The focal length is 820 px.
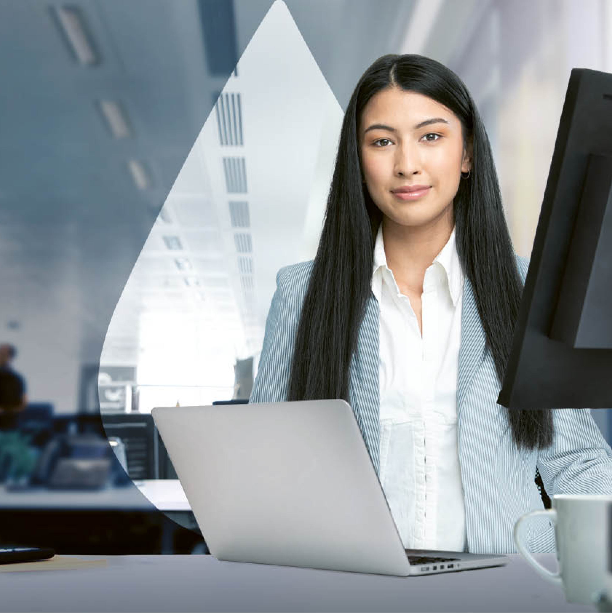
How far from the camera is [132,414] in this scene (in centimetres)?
330

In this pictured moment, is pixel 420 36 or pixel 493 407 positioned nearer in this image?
pixel 493 407

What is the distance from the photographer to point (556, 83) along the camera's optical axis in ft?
10.9

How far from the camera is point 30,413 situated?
10.8 feet

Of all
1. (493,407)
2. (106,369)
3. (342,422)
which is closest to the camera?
(342,422)

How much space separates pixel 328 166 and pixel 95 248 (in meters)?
1.01

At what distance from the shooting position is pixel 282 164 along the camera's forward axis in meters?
3.38

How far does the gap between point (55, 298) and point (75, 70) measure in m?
0.94

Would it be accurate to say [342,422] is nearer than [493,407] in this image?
Yes

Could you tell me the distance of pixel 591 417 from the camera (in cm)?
154

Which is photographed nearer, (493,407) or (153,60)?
(493,407)

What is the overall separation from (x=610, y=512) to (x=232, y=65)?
311cm

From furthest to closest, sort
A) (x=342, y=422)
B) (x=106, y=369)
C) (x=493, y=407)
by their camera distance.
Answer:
1. (x=106, y=369)
2. (x=493, y=407)
3. (x=342, y=422)

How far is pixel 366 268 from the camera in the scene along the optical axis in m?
1.73

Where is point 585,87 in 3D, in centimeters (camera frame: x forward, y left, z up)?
(77, -26, 21)

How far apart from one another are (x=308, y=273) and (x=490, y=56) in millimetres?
1955

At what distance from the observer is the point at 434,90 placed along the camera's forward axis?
1719mm

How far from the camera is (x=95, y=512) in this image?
3.32 metres

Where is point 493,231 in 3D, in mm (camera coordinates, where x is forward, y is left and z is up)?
(1714, -391, 156)

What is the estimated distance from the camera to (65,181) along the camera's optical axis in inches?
133

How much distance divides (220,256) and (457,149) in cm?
180

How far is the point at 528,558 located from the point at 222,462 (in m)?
0.39

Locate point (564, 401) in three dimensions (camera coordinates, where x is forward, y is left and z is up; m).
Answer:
(0.83, -0.26, -0.10)
